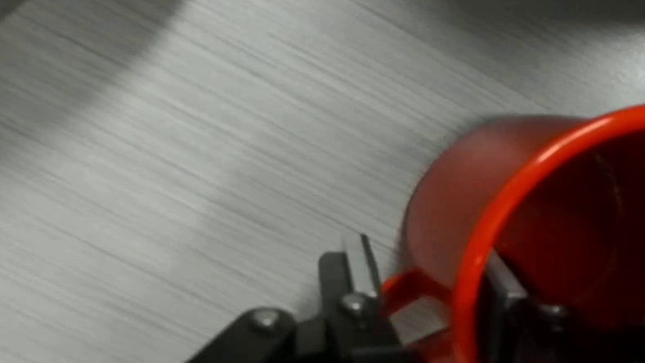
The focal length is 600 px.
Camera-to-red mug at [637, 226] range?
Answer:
19.8 cm
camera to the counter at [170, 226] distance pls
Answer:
20.8 cm
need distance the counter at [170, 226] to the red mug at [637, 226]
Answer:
15.5 cm
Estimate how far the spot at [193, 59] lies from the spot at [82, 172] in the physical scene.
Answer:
5.5 cm
